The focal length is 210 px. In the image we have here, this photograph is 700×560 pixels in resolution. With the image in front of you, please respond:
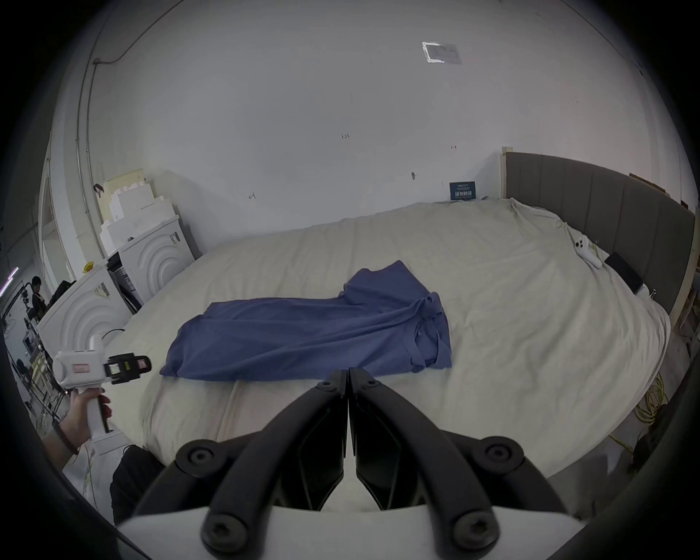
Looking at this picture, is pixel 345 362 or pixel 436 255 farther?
pixel 436 255

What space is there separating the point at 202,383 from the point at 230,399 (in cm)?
9.8

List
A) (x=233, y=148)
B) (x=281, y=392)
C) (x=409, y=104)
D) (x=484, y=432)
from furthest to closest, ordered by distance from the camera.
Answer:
(x=233, y=148), (x=409, y=104), (x=281, y=392), (x=484, y=432)

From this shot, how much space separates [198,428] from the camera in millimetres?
236

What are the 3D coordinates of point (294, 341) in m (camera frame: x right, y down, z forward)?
(-0.107, 0.117, 0.376)

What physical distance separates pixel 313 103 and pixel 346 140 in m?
0.30

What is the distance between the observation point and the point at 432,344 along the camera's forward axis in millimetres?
313

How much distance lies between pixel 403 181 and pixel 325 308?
967mm

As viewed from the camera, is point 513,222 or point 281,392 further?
point 513,222

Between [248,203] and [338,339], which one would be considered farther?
[248,203]

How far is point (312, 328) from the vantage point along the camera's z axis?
0.40 meters

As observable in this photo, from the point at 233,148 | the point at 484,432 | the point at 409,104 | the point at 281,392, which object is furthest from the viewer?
the point at 233,148

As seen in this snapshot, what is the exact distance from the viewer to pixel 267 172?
1076 millimetres

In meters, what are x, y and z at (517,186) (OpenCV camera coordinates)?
(0.906, -0.510, 0.805)

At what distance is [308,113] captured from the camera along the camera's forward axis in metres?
0.89

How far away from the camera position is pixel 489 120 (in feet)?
2.67

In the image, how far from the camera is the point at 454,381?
26.1 centimetres

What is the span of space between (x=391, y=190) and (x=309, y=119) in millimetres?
628

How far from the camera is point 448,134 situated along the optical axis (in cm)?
91.2

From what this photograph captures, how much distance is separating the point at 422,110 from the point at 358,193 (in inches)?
24.94

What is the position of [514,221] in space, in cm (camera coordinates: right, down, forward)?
(66.2, -23.6, 64.5)

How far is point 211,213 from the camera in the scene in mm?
1208

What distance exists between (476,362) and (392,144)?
1.13 metres
